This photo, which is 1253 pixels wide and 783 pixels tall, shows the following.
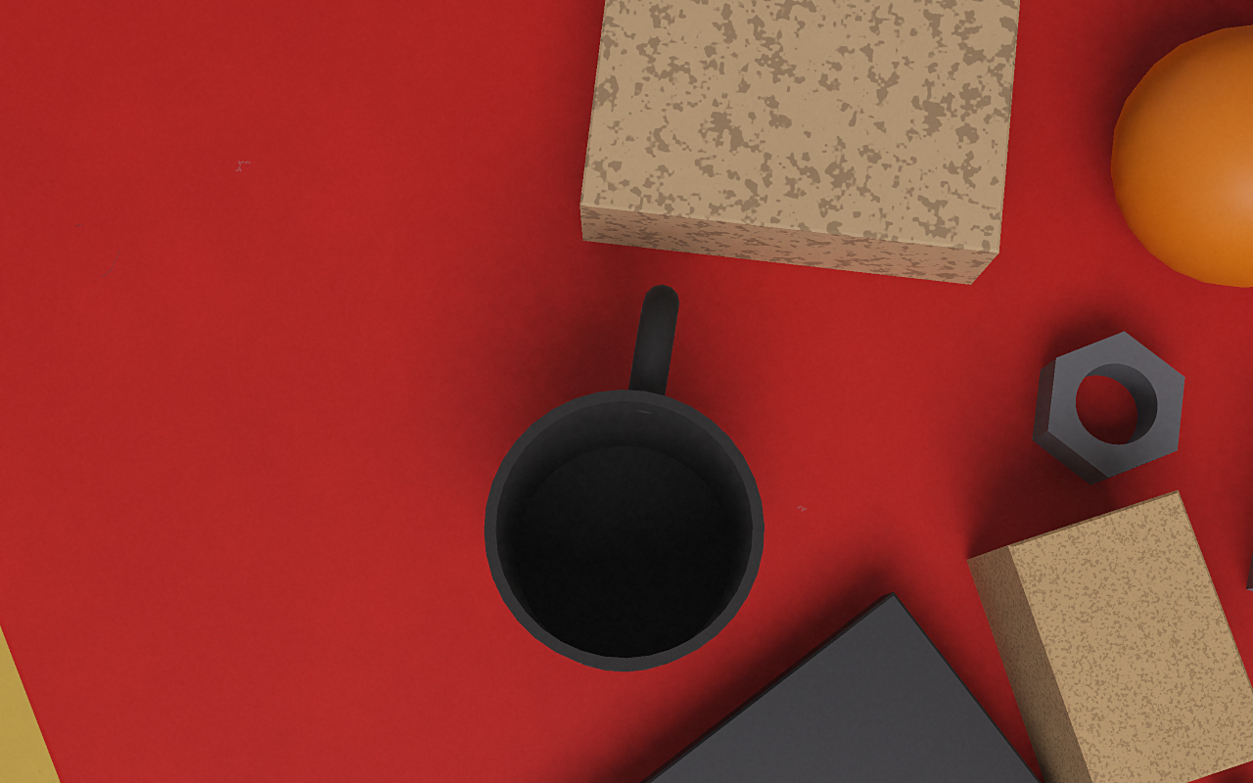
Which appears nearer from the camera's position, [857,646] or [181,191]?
[857,646]

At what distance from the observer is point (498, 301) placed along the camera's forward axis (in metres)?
0.544

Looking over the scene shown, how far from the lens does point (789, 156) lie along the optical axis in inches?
19.99

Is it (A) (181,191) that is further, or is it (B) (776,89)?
(A) (181,191)

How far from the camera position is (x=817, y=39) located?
1.685 ft

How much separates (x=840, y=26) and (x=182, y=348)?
0.730 feet

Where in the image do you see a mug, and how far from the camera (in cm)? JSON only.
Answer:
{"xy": [626, 519], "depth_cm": 52.9}

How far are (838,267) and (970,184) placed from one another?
0.054 metres

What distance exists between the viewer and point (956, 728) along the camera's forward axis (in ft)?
1.637

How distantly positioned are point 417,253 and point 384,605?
0.110 meters

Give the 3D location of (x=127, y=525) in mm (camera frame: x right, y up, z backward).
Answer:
(-152, -41, -532)

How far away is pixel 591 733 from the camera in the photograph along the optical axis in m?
0.522

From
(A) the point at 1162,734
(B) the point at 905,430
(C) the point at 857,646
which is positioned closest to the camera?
(A) the point at 1162,734

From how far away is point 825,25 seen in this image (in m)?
0.514

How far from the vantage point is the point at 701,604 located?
1.722ft

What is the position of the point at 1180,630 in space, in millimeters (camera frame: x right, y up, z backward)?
(148, -64, -469)

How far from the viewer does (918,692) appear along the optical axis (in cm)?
50.1
